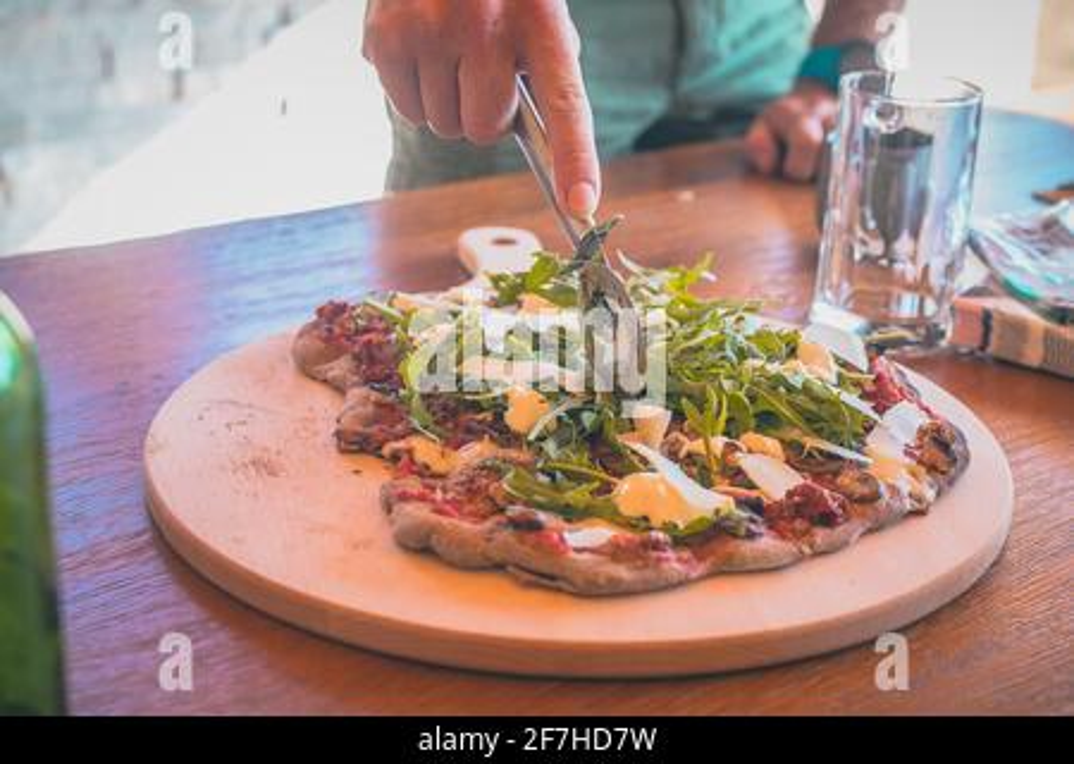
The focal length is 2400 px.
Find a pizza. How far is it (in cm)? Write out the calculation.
Pixel: (616, 454)
Edges: (297, 364), (960, 469)
Size in the image = sqrt((960 - 297)**2 + (469 - 364)**2) = 671 px
Real size ~ 26.2 cm
Depth = focal length * real size / size in the image = 2400 * 26.2 / 671 = 93.7 cm
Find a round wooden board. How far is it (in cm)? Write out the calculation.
Pixel: (426, 607)
Edges: (153, 500), (948, 600)
Size in the image = sqrt((948 - 153)**2 + (600 - 500)**2) = 801 px
Real size ~ 28.9 cm
Depth = focal length * real size / size in the image = 2400 * 28.9 / 801 = 86.6 cm
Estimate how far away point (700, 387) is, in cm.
96.9
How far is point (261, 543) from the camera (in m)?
0.877
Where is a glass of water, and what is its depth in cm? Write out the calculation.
Pixel: (898, 206)
Edges: (879, 335), (915, 75)
Size in the image = sqrt((915 - 879)**2 + (335 - 75)**2) = 262 px
Real size ~ 12.4 cm
Depth = focal length * real size / size in the image = 2400 * 12.4 / 262 = 113.6 cm
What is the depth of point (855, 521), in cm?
89.3
